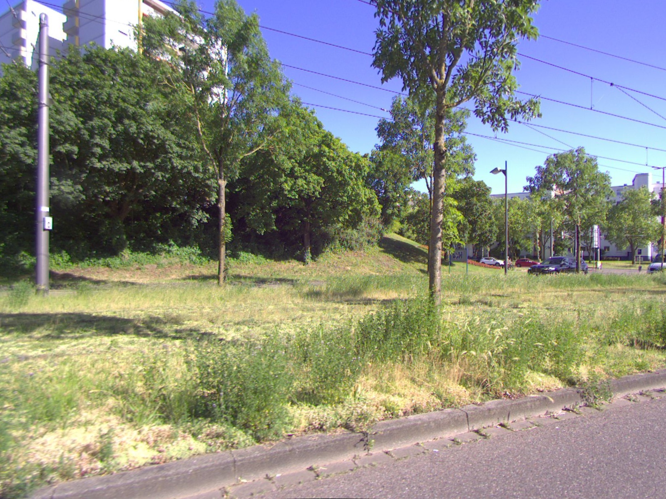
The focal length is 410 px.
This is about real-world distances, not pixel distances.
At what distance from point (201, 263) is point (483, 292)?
61.5ft

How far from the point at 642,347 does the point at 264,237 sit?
2815 centimetres

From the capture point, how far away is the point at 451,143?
4692mm

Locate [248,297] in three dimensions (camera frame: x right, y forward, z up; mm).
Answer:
(-2434, 11762, -1343)

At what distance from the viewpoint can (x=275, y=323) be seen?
765 cm

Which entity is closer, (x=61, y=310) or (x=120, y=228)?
(x=61, y=310)

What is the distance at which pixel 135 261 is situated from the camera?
24880 millimetres

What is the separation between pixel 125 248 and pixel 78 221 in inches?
144

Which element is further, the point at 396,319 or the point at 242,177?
the point at 242,177

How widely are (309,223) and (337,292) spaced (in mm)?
17902

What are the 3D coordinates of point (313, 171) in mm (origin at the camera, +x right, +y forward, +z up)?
(-1475, 31324, 5704)

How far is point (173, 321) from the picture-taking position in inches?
305

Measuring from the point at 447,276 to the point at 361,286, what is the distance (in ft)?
11.4

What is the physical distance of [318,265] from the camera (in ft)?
98.8

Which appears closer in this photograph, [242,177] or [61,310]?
[61,310]

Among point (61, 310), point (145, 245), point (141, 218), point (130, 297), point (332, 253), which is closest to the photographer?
point (61, 310)

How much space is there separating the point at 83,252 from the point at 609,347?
25990 mm

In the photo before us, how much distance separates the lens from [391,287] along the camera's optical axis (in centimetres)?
1426

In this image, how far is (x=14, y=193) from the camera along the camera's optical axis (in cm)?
2610

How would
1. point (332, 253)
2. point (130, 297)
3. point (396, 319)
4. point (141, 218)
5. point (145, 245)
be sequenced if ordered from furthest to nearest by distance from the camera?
point (332, 253), point (141, 218), point (145, 245), point (130, 297), point (396, 319)

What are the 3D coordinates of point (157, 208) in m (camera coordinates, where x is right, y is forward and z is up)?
(-13.18, 30.81, 2.92)

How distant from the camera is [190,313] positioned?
819cm

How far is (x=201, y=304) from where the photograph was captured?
410 inches
